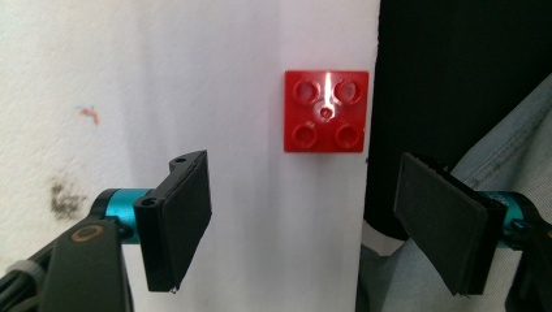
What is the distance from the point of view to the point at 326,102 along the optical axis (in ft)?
0.329

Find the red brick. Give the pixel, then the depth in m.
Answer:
(326, 109), 0.101 m

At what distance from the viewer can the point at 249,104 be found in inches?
5.93

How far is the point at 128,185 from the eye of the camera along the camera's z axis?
164 millimetres

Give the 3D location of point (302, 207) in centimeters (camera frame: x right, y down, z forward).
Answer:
(1.6, 3.0, 16.3)

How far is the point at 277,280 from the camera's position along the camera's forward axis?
0.570ft

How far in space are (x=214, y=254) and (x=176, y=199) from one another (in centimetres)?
10.7

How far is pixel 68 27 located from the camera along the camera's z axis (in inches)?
5.68

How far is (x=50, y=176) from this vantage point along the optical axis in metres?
0.164

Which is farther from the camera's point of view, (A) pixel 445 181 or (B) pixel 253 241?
(B) pixel 253 241

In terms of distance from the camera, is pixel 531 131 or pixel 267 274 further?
pixel 531 131

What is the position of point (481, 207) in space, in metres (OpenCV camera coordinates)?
(0.048, 0.012, 0.066)

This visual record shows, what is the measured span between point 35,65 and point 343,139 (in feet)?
0.541

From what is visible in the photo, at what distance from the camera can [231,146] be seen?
15.6 cm

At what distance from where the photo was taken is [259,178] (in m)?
0.160

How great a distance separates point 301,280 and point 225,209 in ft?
0.211

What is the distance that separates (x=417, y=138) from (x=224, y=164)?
173 millimetres
